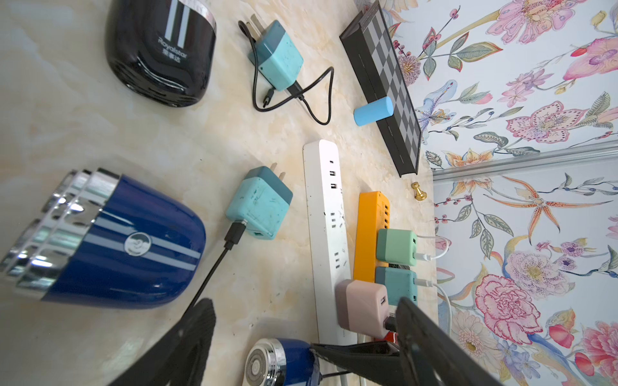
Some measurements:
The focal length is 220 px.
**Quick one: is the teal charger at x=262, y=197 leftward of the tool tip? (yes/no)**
yes

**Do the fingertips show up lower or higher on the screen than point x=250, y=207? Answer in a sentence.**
The fingertips are lower in the photo.

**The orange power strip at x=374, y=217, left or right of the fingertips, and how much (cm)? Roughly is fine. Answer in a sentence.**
The lateral move that lines the hand up with the orange power strip at x=374, y=217 is 10 cm right.

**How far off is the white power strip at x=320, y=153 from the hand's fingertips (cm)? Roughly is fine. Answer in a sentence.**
From the end effector fingertips to the white power strip at x=320, y=153 it is 17 cm.

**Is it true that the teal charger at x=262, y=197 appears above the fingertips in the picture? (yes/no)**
Yes.

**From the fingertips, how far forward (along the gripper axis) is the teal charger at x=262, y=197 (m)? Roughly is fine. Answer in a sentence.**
Measured along the approach axis, the fingertips are short of the teal charger at x=262, y=197 by 0.09 m.

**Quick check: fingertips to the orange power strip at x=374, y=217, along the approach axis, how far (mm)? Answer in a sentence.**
The axial distance from the jaws to the orange power strip at x=374, y=217 is 204 mm.

